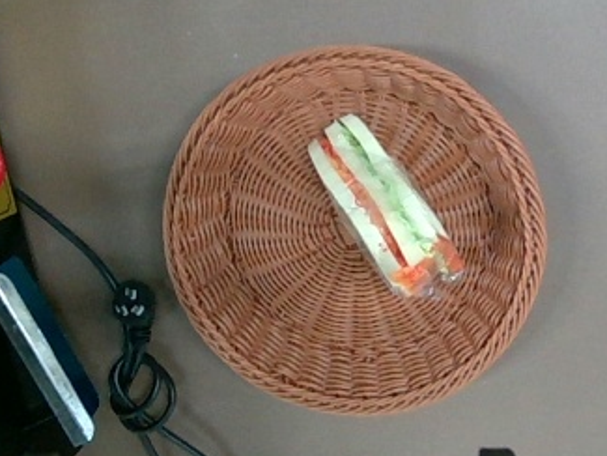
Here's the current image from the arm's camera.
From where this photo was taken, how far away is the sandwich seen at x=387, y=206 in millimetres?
485
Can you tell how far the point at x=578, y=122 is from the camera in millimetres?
548
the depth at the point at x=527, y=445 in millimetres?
623
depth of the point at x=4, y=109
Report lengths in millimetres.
638
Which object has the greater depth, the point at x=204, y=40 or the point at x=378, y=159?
point at x=204, y=40
